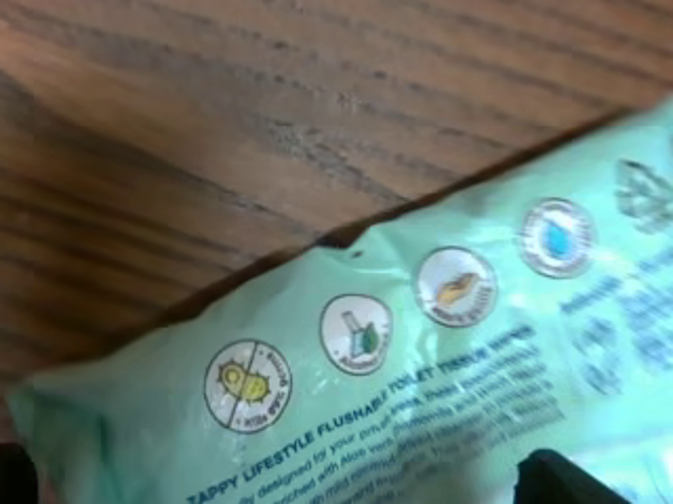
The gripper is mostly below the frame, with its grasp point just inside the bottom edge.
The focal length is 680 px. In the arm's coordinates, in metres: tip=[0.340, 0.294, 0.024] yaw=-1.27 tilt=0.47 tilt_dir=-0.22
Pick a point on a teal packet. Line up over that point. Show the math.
Teal packet: pixel (282, 452)
Going straight down, the gripper lands at: (283, 462)
Gap right in the image ≈ -0.001 m
Gap up in the image ≈ 0.001 m
Image right, in the arm's axes = (cos(yaw), sin(yaw)) = (cos(-1.27), sin(-1.27)) = (0.296, -0.955)
Image up, in the arm's axes = (-sin(yaw), cos(yaw)) = (0.955, 0.296)
Move = gap right × image right + gap up × image up = -0.001 × (0.296, -0.955) + 0.001 × (0.955, 0.296) = (0.001, 0.001) m
New position = tip + move = (0.340, 0.294) + (0.001, 0.001) = (0.341, 0.295) m
Distance to move = √(0.001² + 0.001²) = 0.001 m
Lined up already (within 0.02 m)? 0.001 < 0.02, so yes
